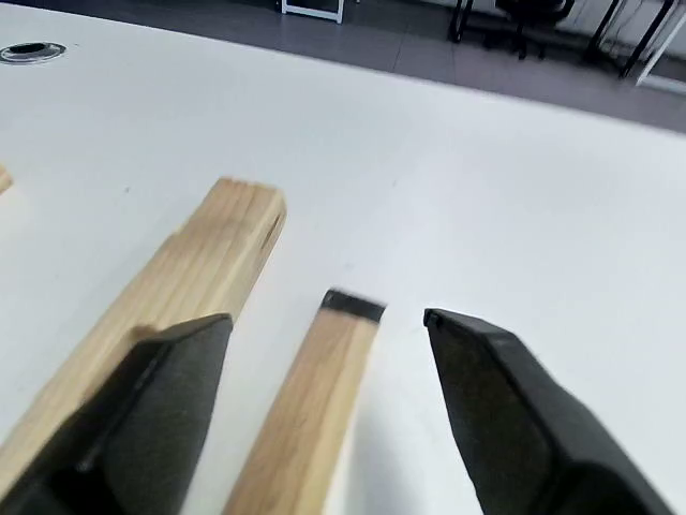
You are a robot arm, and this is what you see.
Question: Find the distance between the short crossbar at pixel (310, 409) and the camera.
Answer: Maybe 101 mm.

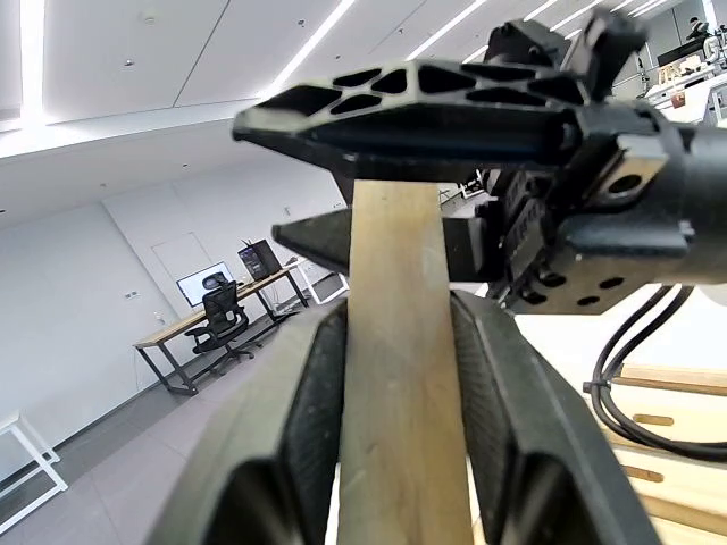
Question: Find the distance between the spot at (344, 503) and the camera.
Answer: Maybe 71 mm.

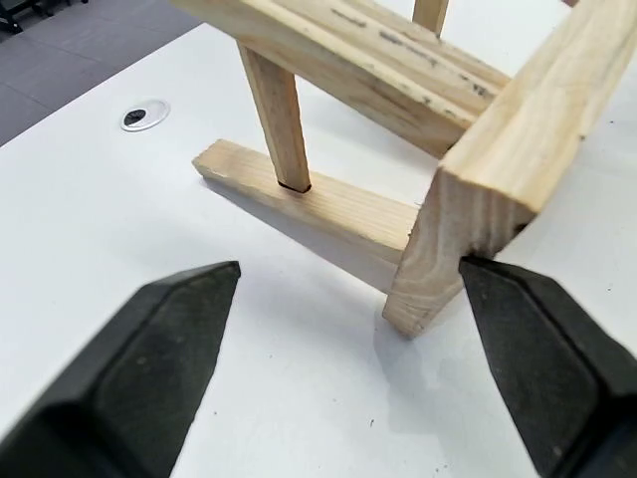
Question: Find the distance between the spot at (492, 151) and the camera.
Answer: Maybe 80 mm.

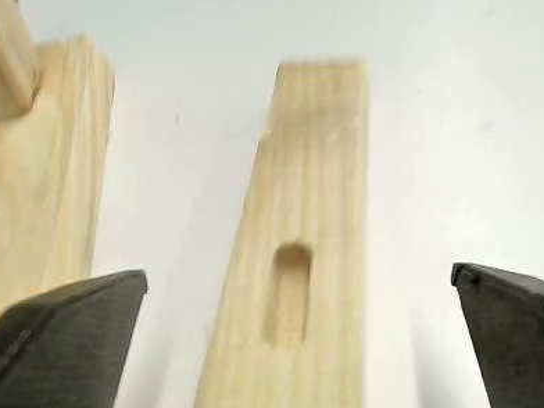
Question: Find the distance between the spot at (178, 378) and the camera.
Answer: Maybe 121 mm.

